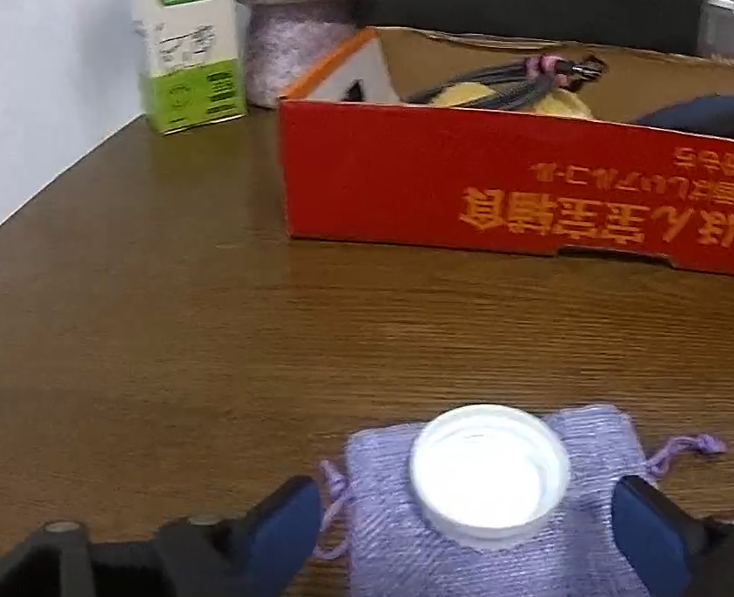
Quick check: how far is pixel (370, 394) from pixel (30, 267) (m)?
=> 0.211
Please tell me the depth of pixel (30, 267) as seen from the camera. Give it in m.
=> 0.316
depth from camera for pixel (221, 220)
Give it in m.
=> 0.350
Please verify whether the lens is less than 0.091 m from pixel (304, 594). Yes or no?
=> No.
